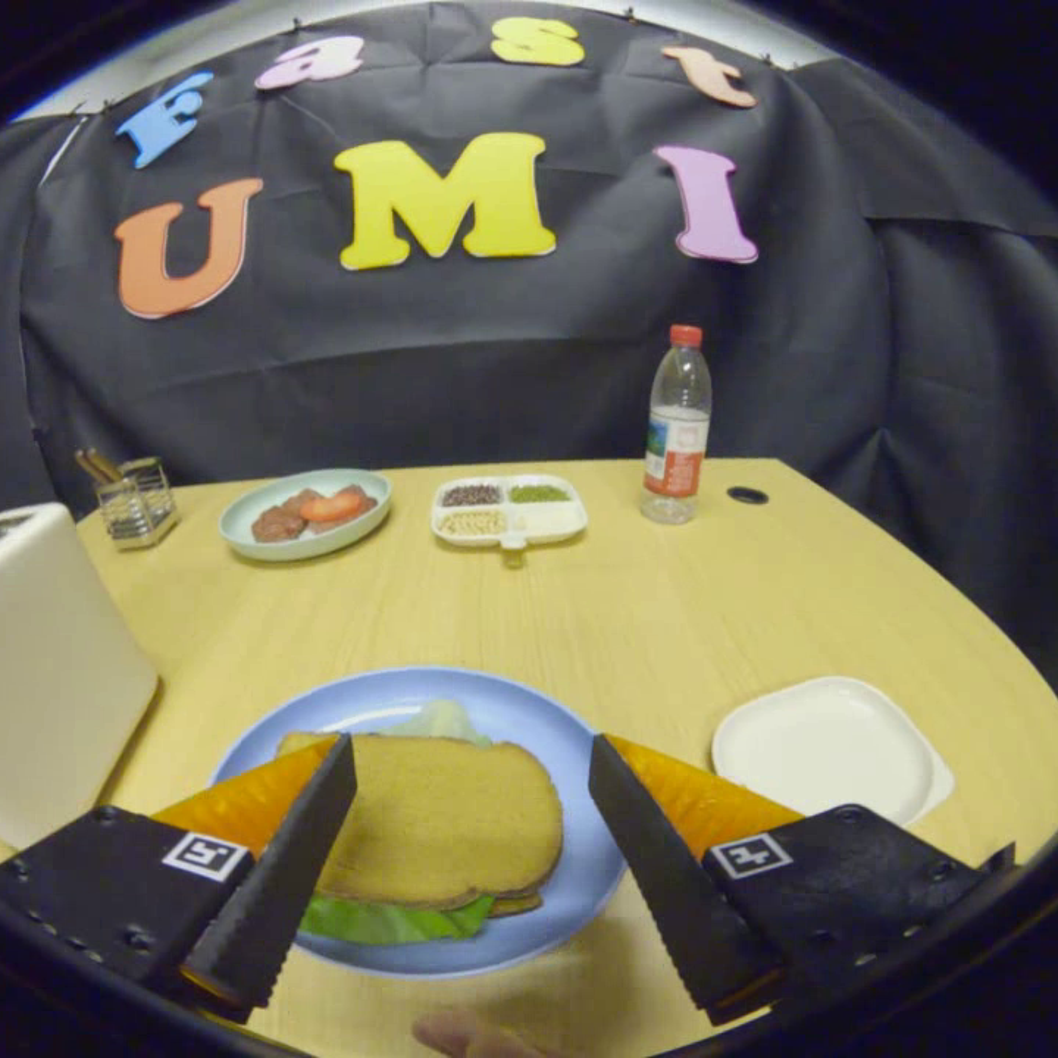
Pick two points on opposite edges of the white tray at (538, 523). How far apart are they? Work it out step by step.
Physical size ≈ 16.3 cm
Opposite edges: (431, 512), (585, 512)
Size in the image = 585 - 431 = 154 px
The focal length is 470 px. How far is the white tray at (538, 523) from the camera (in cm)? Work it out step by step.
Depth = focal length × physical size / size in the image = 470 × 16.3 / 154 = 49.7 cm
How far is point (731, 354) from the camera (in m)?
0.717
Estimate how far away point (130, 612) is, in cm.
35.5
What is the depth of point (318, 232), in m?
0.583
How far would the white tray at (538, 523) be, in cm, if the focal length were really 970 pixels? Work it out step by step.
Depth = focal length × physical size / size in the image = 970 × 16.3 / 154 = 102.7 cm
